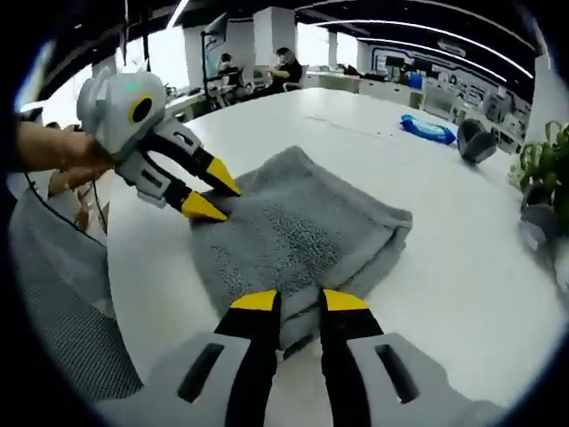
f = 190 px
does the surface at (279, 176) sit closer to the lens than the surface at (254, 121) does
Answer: Yes
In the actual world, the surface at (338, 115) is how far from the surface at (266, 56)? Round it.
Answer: 418cm
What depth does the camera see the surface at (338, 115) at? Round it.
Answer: 52cm
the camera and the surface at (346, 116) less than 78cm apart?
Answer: Yes
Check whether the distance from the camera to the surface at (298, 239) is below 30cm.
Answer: Yes
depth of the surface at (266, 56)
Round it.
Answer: 318cm
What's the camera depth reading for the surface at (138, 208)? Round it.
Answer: 25cm
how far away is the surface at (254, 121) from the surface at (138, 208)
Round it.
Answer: 40cm
